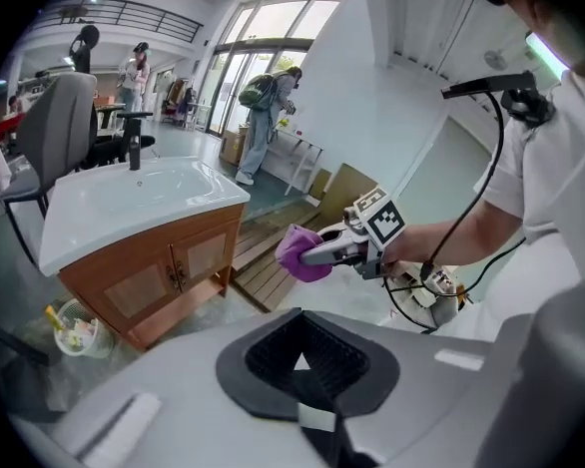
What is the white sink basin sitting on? The white sink basin is on top of a brown wooden cabinet with two doors.
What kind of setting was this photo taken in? It was taken in a large, bright indoor room with white walls and tall windows.
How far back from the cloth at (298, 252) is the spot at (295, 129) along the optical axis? 1.99 m
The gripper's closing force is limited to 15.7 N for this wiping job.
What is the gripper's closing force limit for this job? 15.7 N
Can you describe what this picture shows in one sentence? A wide-angle view of a bright indoor space shows a person holding a gripper device with a purple item in it, near a white sink on a wooden cabinet, with other people in the background.
